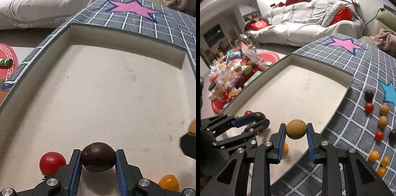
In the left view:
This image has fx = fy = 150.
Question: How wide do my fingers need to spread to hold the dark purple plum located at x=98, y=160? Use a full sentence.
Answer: To fit around the dark purple plum located at x=98, y=160, the fingers should spread 0.027 m.

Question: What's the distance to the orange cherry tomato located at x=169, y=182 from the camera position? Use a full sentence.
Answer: From where the picture was taken, the orange cherry tomato located at x=169, y=182 is about 0.113 m away.

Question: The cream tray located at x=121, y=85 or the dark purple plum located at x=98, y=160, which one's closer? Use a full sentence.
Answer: The nearer to the camera, of the dark purple plum located at x=98, y=160 and the cream tray located at x=121, y=85, is the dark purple plum.

